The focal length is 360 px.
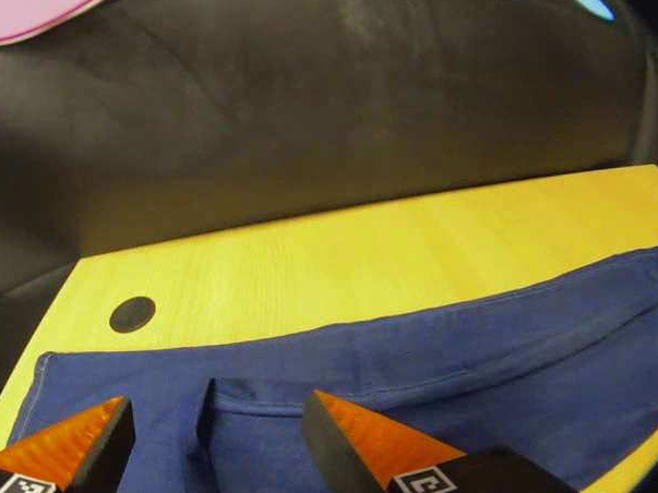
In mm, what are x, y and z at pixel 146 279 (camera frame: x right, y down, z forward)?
(-203, 43, 352)

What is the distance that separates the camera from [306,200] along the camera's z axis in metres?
0.411

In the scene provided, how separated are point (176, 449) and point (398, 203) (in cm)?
37.9

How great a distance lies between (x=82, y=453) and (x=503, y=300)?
303 mm

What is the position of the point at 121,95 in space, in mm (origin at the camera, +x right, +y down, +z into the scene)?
(-191, -178, 272)

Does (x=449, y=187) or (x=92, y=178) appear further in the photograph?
(x=449, y=187)

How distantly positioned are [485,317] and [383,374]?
0.330ft

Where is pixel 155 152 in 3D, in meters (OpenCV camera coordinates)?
(-0.177, -0.118, 0.326)

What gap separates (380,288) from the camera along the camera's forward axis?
31.1cm

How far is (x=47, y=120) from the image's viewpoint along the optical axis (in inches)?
10.18

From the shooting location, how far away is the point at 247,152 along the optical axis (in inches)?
13.87

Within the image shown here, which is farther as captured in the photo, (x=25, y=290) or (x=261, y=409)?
(x=25, y=290)

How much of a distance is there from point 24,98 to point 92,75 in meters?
0.088

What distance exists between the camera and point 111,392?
21.9 centimetres

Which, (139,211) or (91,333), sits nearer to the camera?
(91,333)

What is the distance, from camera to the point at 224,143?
340 mm

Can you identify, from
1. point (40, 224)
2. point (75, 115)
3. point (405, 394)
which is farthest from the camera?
point (40, 224)

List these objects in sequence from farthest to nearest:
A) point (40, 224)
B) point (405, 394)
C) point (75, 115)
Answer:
point (40, 224) → point (75, 115) → point (405, 394)

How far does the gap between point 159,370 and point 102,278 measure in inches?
7.88

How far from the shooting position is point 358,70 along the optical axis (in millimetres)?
316

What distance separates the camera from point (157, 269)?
0.365 m

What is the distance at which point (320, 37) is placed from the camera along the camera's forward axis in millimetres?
285

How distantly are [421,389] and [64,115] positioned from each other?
0.427m
